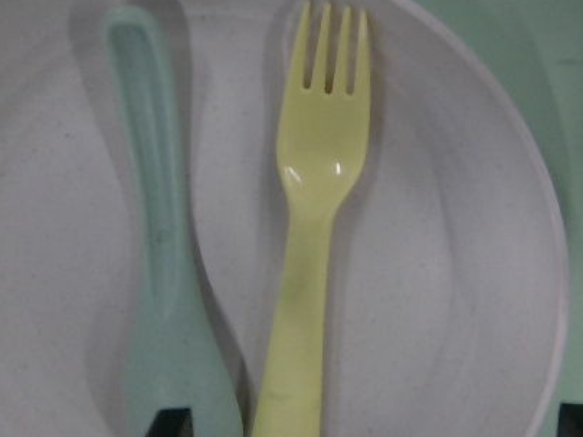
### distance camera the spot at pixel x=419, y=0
That's 18.5 centimetres.

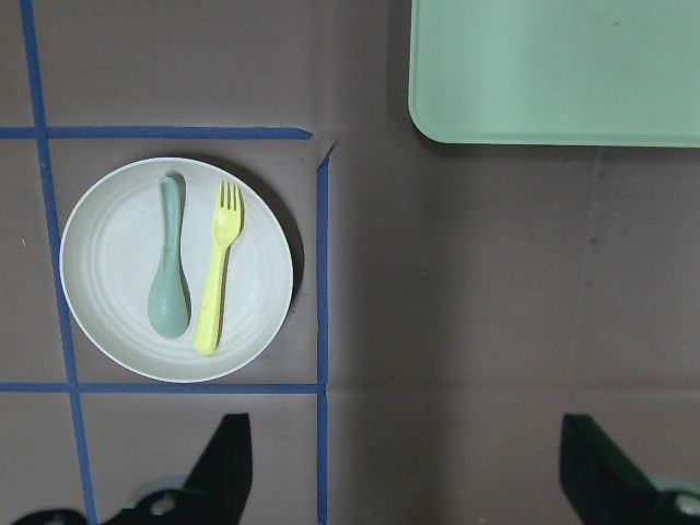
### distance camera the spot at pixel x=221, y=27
That's 41.6 centimetres.

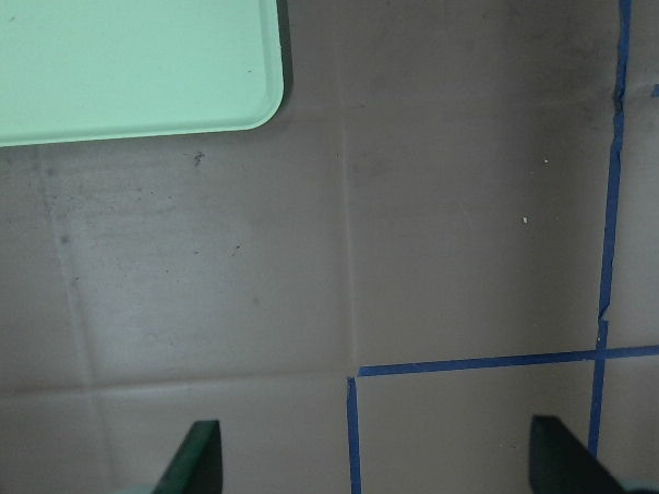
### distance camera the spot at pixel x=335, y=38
That's 39.8 centimetres.

